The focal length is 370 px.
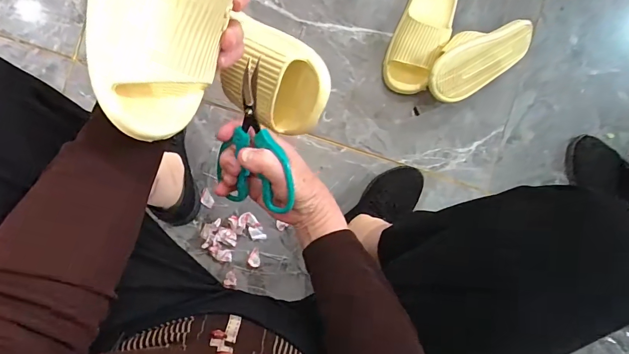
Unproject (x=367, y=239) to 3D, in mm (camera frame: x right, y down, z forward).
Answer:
(80, 95, 568)

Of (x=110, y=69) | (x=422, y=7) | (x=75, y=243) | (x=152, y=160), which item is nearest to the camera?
(x=110, y=69)

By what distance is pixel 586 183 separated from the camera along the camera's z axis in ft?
2.30

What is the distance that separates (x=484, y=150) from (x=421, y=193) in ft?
0.51

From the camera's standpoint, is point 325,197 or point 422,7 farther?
point 422,7

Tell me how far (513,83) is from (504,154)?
5.57 inches

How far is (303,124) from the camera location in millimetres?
390

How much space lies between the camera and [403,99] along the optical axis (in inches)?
28.13

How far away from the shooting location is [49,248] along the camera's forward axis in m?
0.27

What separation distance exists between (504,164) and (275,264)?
19.23 inches

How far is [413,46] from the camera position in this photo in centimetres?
68.0

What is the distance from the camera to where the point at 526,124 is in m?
0.74

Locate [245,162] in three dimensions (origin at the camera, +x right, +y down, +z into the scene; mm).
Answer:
(-64, -14, 347)

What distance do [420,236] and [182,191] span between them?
1.199ft

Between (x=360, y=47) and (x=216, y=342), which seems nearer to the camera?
(x=216, y=342)

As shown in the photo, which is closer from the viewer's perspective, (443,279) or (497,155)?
(443,279)

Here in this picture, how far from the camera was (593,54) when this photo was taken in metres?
0.75

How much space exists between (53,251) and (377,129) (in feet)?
1.80

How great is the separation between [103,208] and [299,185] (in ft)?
0.55

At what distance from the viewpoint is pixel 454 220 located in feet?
1.38

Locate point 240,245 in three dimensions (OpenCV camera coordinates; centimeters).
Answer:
(-13.3, 12.4, 67.2)

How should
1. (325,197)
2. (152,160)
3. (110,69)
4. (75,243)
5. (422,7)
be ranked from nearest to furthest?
1. (110,69)
2. (75,243)
3. (152,160)
4. (325,197)
5. (422,7)

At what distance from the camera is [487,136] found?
73.7 cm
